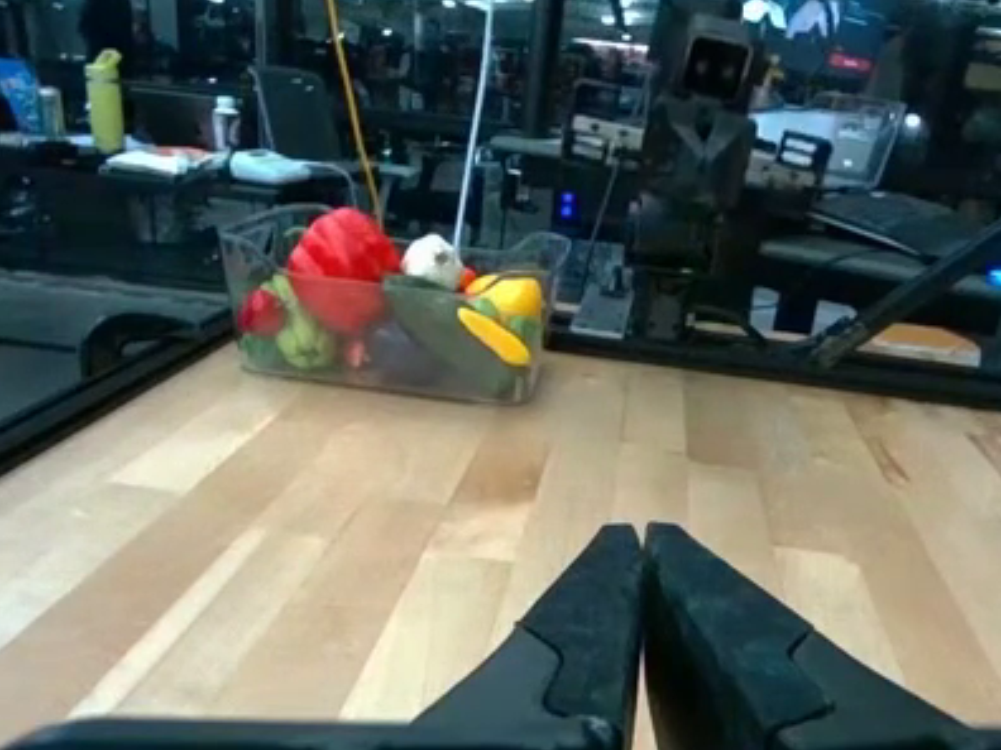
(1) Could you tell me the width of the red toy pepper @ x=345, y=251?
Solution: 3.3 inches or so.
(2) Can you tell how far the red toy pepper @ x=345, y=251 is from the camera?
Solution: Depth: 24.0 inches.
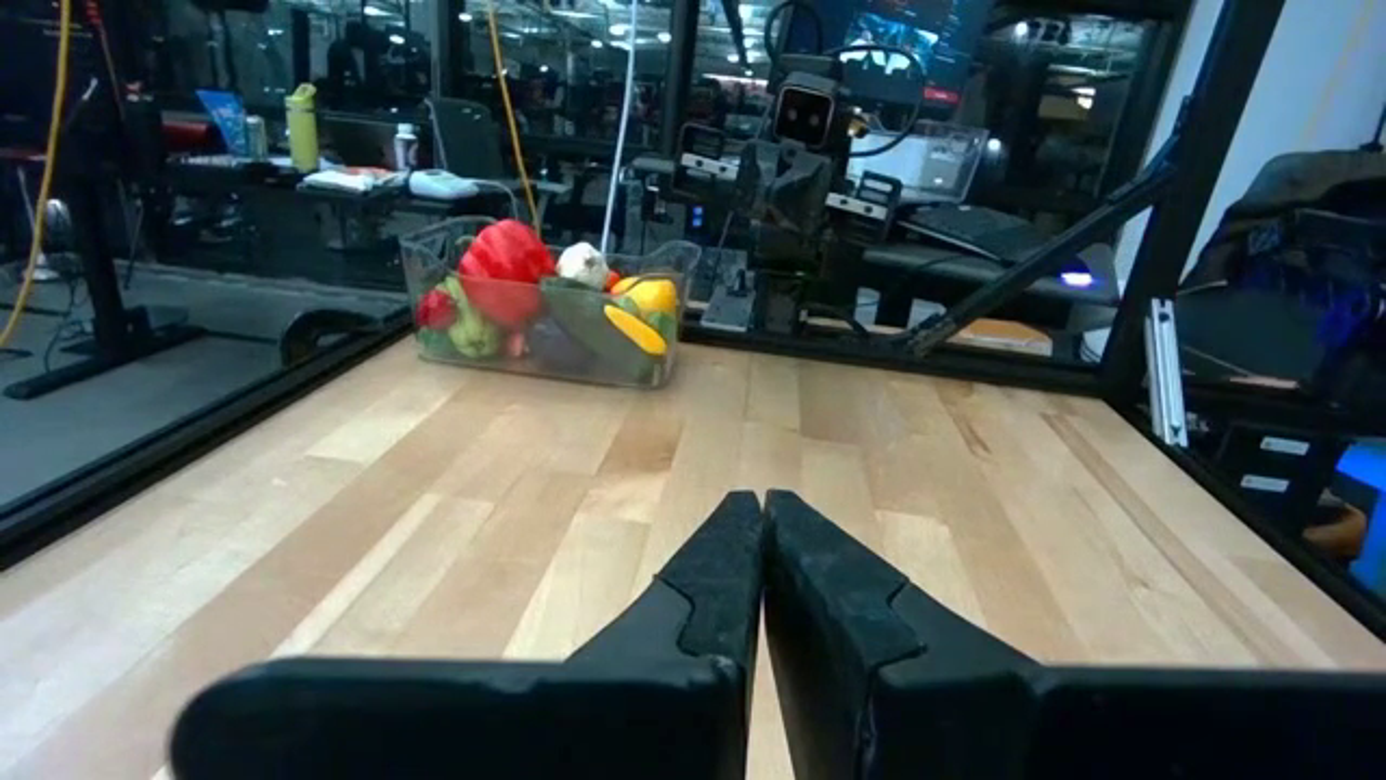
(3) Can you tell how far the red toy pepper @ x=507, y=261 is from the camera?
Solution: Depth: 24.0 inches.
